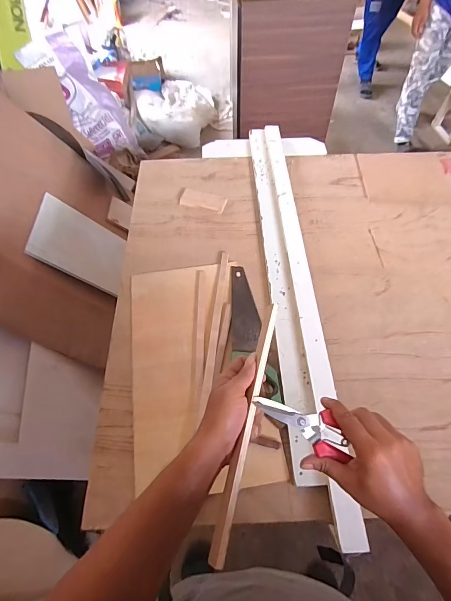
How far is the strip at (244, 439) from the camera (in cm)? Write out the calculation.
Edges: (271, 304), (214, 569)
Physical span ~ 33.7 cm
Span in pixels = sqrt((271 - 214)**2 + (569 - 304)**2) = 271 px
Focal length ~ 350 px
Depth = focal length * physical span / span in pixels = 350 * 33.7 / 271 = 43.5 cm
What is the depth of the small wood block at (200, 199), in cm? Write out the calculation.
Edges: (180, 196), (226, 206)
Physical span ~ 16.5 cm
Span in pixels = sqrt((226 - 180)**2 + (206 - 196)**2) = 47 px
Depth = focal length * physical span / span in pixels = 350 * 16.5 / 47 = 122.9 cm
